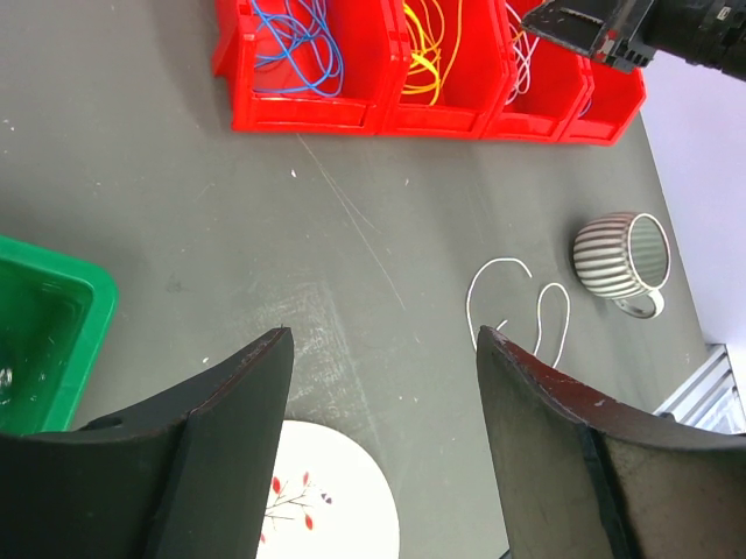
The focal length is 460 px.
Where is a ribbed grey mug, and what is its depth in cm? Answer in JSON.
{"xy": [623, 250], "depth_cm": 48.5}
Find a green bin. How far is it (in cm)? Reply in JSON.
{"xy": [58, 299], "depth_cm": 26.3}
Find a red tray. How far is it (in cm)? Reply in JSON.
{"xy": [364, 29], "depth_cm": 35.5}
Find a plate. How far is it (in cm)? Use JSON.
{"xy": [330, 500], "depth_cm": 34.5}
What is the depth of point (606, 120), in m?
0.568
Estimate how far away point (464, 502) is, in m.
0.422
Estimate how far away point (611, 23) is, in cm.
32.2
